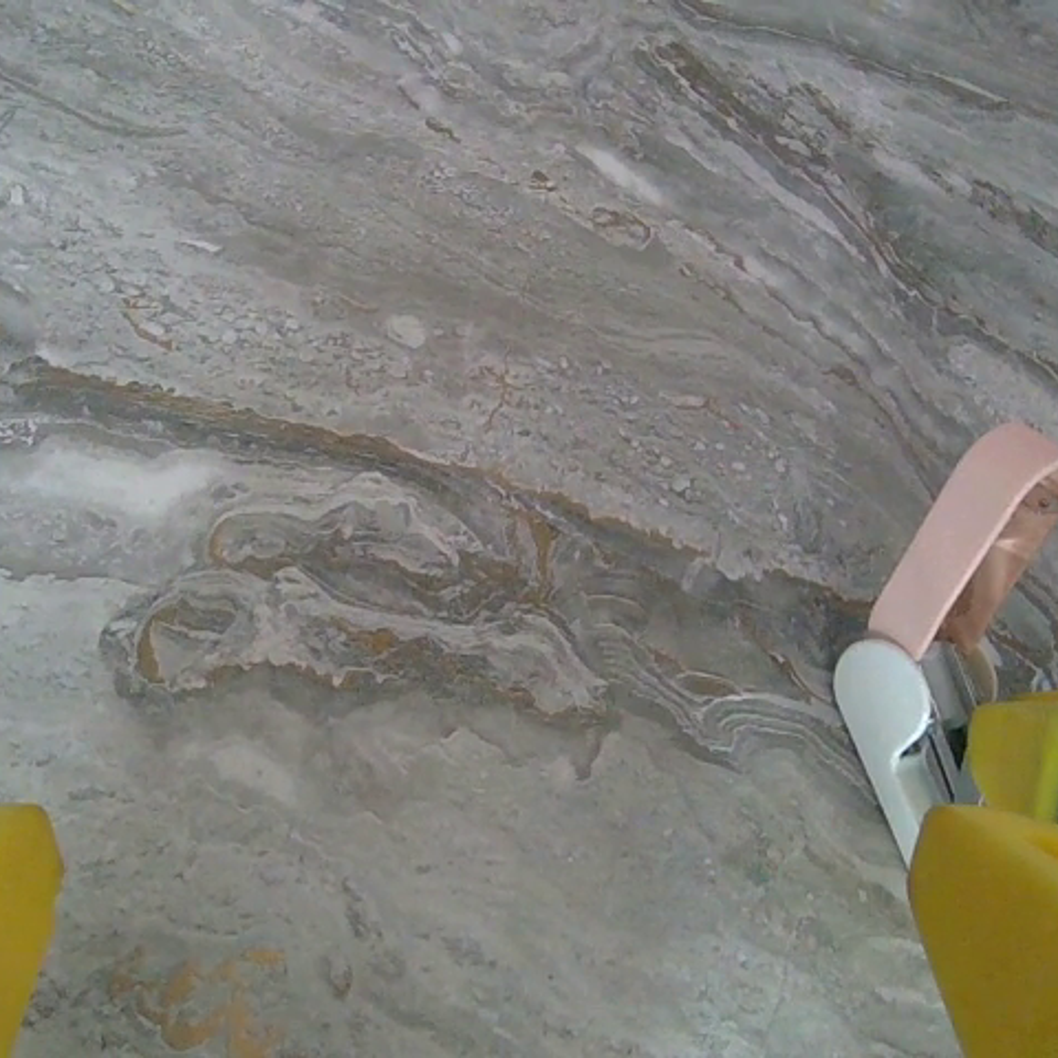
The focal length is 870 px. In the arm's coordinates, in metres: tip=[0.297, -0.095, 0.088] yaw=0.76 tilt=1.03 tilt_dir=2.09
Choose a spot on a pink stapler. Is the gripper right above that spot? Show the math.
Pink stapler: at (909, 684)
Spot straight below the gripper: (331, 928)
Gap right in the picture ≈ 0.125 m
Gap up in the picture ≈ 0.054 m
Picture right, in the arm's axes = (cos(yaw), sin(yaw)) = (cos(0.76), sin(0.76)) = (0.725, 0.689)
Picture up, in the arm's axes = (-sin(yaw), cos(yaw)) = (-0.689, 0.725)
Move = gap right · picture right + gap up · picture up = 0.125 · (0.725, 0.689) + 0.054 · (-0.689, 0.725) = (0.053, 0.125) m
New position = tip + move = (0.297, -0.095) + (0.053, 0.125) = (0.350, 0.030) m
Distance to move = √(0.053² + 0.125²) = 0.136 m
Lined up (within 0.02 m)? 0.136 ≥ 0.02, so no
